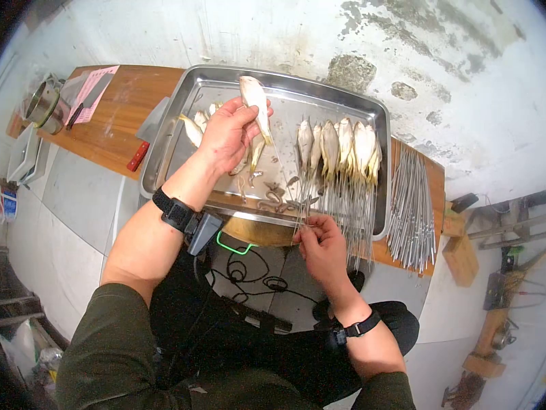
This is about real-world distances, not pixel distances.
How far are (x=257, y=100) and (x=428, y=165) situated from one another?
0.686 metres

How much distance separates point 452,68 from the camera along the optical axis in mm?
267

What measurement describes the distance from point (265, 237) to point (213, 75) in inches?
20.00

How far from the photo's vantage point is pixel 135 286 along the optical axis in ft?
0.709

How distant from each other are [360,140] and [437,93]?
277 mm

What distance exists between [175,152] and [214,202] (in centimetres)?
18.3

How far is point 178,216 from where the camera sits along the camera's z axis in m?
0.271

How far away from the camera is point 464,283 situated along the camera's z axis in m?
0.826

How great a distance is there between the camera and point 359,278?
2.490ft

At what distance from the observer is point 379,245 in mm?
544

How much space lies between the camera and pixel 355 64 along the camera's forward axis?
41.6 centimetres

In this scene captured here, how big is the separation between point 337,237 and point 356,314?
0.441ft

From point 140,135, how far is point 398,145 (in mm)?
856

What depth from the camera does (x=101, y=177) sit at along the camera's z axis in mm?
797

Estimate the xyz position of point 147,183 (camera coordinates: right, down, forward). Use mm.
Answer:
(-296, -49, 429)

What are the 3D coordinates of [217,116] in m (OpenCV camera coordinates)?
(-0.088, -0.138, 0.301)

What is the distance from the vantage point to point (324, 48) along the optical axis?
1.322 feet

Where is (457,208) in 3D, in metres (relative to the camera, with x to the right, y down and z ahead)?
(0.981, 0.015, 0.791)
